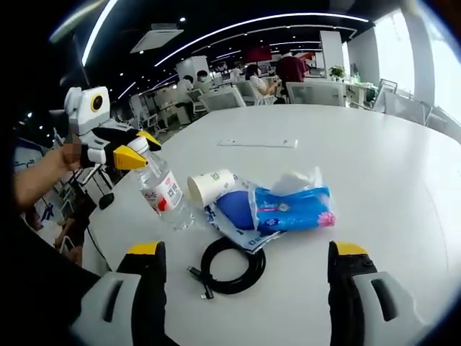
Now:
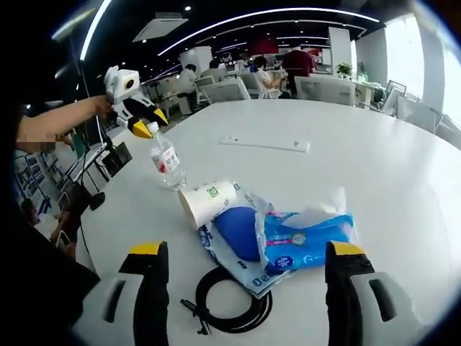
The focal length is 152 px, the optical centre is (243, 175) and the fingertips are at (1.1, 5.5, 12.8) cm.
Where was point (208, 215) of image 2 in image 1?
[212, 196]
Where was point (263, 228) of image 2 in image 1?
[254, 198]
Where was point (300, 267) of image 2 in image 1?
[286, 227]
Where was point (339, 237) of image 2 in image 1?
[319, 207]
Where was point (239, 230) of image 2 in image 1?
[237, 208]
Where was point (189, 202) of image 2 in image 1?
[196, 183]
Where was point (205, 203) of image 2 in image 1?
[209, 185]
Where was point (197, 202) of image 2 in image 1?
[203, 184]
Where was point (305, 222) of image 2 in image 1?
[286, 191]
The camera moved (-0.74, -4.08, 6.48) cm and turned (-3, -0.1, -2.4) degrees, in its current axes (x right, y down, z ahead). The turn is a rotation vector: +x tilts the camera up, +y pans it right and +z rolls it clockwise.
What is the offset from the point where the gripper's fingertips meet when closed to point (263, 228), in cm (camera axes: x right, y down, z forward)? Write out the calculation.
In image 1: (254, 198)
Lens distortion: small
Corrected for the turn = (254, 198) rotated by (3, 0.1, 2.4) degrees = (253, 190)
Shift in y = 190 - 228 = -38 px
Pixels from centre = 190 - 175 = 15 px
Depth = (focal length × move down - pixels from centre × move ahead) / shift = (152 × (-4.08) - 15 × 6.48) / (-38) = (-620.16 - 97.2) / (-38) = -717.36 / (-38) = 18.9 cm
Right of the camera ≈ 2.6 cm
Down from the camera ≈ 6.8 cm
From the fingertips = (right, down, depth) - fingertips = (2.6, 6.8, 18.9) - (1.1, 5.5, 12.8) = (1.5, 1.3, 6.1) cm
Would the fingertips close on that exact spot? no
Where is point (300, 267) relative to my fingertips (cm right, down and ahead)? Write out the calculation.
In image 1: (286, 227)
Lens distortion: too large to triangulate
Estimated depth ≈ 14.8 cm
Right of the camera ≈ 6.7 cm
Down from the camera ≈ 10.8 cm
From the fingertips = (right, down, depth) - fingertips = (6.7, 10.8, 14.8) - (1.1, 5.5, 12.8) = (5.6, 5.3, 2.0) cm
Would the fingertips close on that exact spot? no
